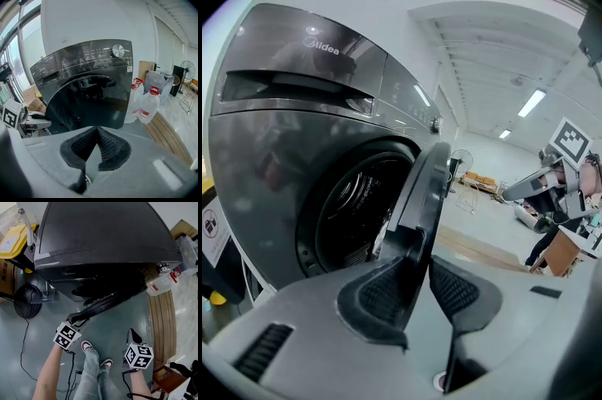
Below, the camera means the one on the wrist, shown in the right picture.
- the depth at point [507, 142], in meters? Number only.
= 3.81
- depth from camera for the door at [420, 202]
(Unit: meters) Number only.
= 0.10
- From this vantage point, how far off is point [497, 174], in meters? Number only.
= 4.43
- closer to camera: point [308, 190] or point [501, 109]?
= point [308, 190]
